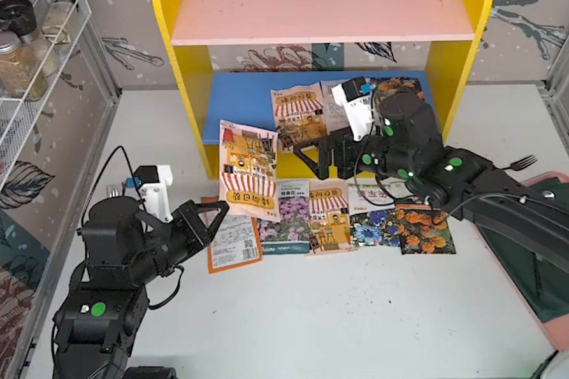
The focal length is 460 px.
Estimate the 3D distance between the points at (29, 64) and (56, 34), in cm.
10.5
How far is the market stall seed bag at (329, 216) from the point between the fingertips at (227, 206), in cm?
31.4
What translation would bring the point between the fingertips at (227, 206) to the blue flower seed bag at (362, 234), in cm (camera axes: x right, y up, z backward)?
24.0, -9.7, -22.3
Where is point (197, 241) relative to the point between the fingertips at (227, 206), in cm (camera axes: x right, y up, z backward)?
-2.2, -3.1, 10.2
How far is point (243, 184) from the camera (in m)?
0.766
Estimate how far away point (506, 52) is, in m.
1.225
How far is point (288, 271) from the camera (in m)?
0.920
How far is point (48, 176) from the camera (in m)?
0.999
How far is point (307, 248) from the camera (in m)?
0.938
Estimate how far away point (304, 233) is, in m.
0.955
